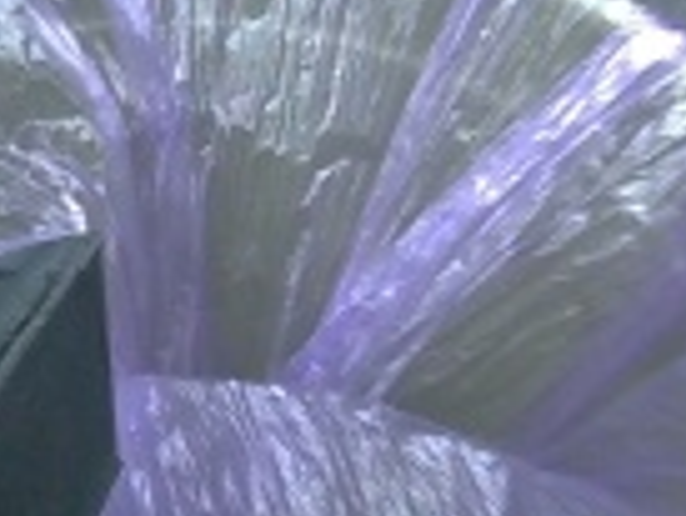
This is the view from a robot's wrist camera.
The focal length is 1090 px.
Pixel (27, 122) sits 8.3 in from the camera.
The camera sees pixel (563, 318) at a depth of 8.0 in.
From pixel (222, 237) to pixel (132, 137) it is 1.1 in.
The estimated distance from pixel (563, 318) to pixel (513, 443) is 1.0 in.
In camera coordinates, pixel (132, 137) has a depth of 8.6 in.
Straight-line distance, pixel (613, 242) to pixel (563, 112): 1.0 in.
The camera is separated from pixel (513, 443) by 8.2 in.
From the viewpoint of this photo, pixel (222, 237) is 8.9 in away.
